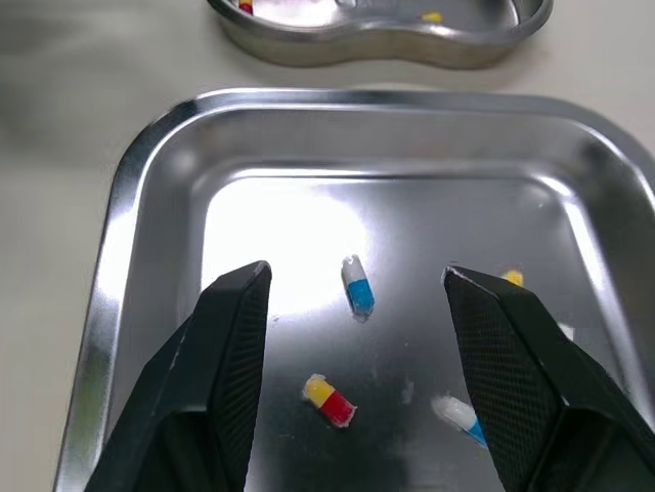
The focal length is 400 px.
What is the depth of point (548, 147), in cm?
17.4
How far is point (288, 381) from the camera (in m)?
0.138
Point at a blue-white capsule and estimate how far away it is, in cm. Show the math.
Position in the image: (358, 287)
Edges: (348, 257), (367, 316)
Apparent span = √((367 − 348)² + (316 − 257)²) = 62 px
Real span ≈ 2.4 cm
Distance from the camera = focal length × real span ÷ apparent span = 400 × 2.4 ÷ 62 = 15.5 cm
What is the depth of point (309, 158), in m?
0.171
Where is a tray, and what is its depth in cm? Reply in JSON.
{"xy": [299, 33], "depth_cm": 18.1}
